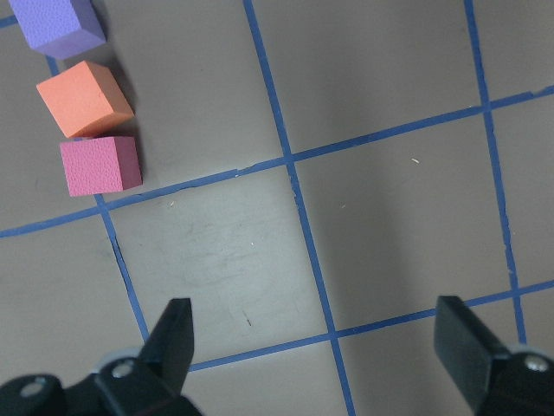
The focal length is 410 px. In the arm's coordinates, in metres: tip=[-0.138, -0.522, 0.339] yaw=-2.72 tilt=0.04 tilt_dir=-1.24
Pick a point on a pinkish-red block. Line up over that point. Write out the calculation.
Pinkish-red block: at (100, 165)
Spot straight below the gripper: (298, 191)
Offset right in the image ≈ -0.216 m
Offset up in the image ≈ 0.040 m
Image right, in the arm's axes = (cos(yaw), sin(yaw)) = (cos(-2.72), sin(-2.72)) = (-0.912, -0.409)
Image up, in the arm's axes = (-sin(yaw), cos(yaw)) = (0.409, -0.912)
Move = offset right · image right + offset up · image up = -0.216 · (-0.912, -0.409) + 0.040 · (0.409, -0.912) = (0.213, 0.052) m
Target = tip + move = (-0.138, -0.522) + (0.213, 0.052) = (0.075, -0.470) m
Length of the move = √(0.213² + 0.052²) = 0.219 m
Already lined up (within 0.02 m)? 0.219 ≥ 0.02, so no
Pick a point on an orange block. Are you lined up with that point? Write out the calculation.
Orange block: at (83, 97)
Spot straight below the gripper: (298, 191)
Offset right in the image ≈ -0.228 m
Offset up in the image ≈ 0.111 m
Image right, in the arm's axes = (cos(yaw), sin(yaw)) = (cos(-2.72), sin(-2.72)) = (-0.912, -0.409)
Image up, in the arm's axes = (-sin(yaw), cos(yaw)) = (0.409, -0.912)
Move = offset right · image right + offset up · image up = -0.228 · (-0.912, -0.409) + 0.111 · (0.409, -0.912) = (0.253, -0.008) m
Target = tip + move = (-0.138, -0.522) + (0.253, -0.008) = (0.115, -0.530) m
Length of the move = √(0.253² + (-0.008)²) = 0.253 m
Lined up (within 0.02 m)? 0.253 ≥ 0.02, so no
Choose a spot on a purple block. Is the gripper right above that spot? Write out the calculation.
Purple block: at (61, 29)
Spot straight below the gripper: (298, 191)
Offset right in the image ≈ -0.242 m
Offset up in the image ≈ 0.177 m
Image right, in the arm's axes = (cos(yaw), sin(yaw)) = (cos(-2.72), sin(-2.72)) = (-0.912, -0.409)
Image up, in the arm's axes = (-sin(yaw), cos(yaw)) = (0.409, -0.912)
Move = offset right · image right + offset up · image up = -0.242 · (-0.912, -0.409) + 0.177 · (0.409, -0.912) = (0.293, -0.062) m
Target = tip + move = (-0.138, -0.522) + (0.293, -0.062) = (0.155, -0.584) m
Length of the move = √(0.293² + (-0.062)²) = 0.299 m
Lined up (within 0.02 m)? 0.299 ≥ 0.02, so no
